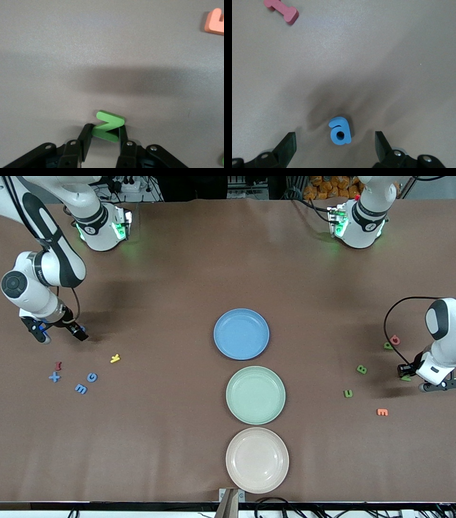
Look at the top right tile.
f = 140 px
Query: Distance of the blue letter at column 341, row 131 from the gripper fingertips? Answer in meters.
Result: I estimate 0.008 meters.
